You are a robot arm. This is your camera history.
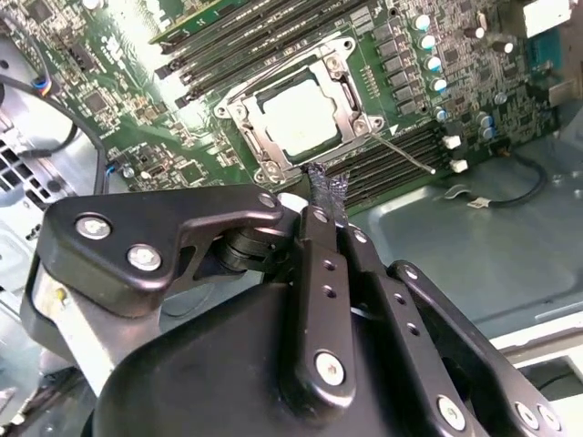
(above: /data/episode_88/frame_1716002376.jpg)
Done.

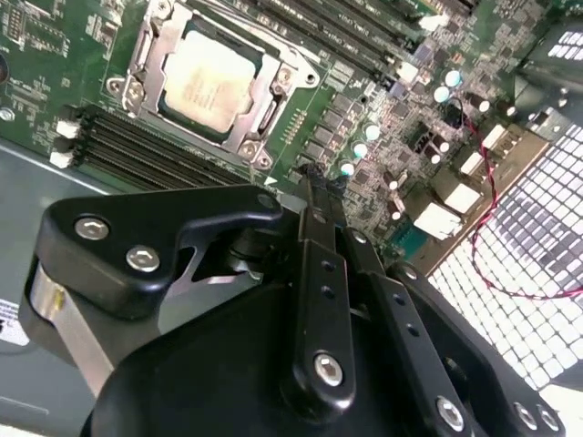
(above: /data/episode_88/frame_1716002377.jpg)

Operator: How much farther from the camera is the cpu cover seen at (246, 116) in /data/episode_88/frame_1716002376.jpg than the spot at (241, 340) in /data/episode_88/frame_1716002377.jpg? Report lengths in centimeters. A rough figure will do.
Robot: 18 centimetres.
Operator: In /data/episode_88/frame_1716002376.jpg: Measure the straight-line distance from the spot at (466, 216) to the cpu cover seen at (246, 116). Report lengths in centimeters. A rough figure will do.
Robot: ~16 centimetres.
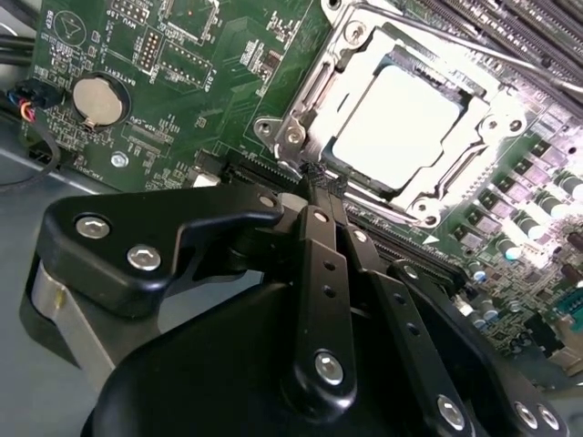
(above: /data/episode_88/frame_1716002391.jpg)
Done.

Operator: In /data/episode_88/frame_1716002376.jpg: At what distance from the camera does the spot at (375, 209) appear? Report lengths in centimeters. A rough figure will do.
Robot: ~29 centimetres.
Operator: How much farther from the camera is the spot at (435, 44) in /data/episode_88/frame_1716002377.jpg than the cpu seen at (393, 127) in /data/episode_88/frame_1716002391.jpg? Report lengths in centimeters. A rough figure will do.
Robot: 4 centimetres.
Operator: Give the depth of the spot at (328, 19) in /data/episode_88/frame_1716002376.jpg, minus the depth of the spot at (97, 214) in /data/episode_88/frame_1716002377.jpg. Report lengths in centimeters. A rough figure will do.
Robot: 14 centimetres.
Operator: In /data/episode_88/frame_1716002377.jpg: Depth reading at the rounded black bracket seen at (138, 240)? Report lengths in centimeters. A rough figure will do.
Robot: ~8 centimetres.
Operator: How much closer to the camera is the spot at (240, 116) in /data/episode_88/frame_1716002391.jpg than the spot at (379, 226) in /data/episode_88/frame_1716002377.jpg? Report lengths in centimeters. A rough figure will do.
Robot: 9 centimetres.
